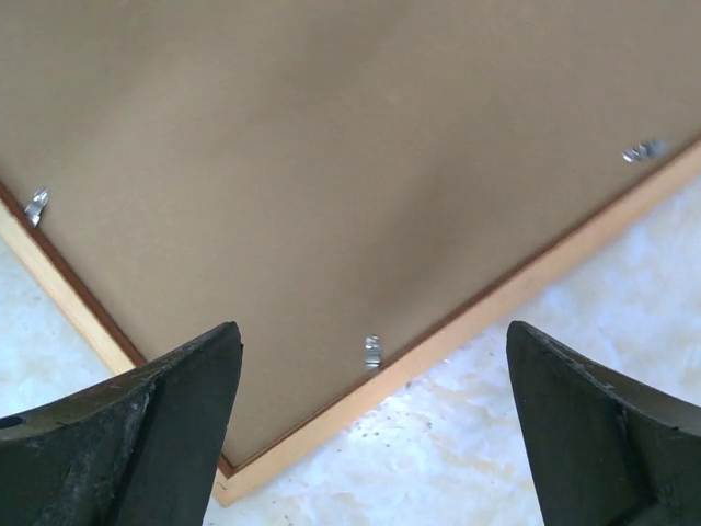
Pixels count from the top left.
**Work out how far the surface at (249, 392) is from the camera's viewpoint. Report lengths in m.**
0.289m

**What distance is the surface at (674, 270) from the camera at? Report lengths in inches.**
10.5in

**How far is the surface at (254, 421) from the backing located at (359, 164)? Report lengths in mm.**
166mm

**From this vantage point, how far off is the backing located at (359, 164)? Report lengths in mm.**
271mm

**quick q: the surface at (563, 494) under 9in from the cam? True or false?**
true

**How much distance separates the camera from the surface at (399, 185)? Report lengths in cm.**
27.1cm

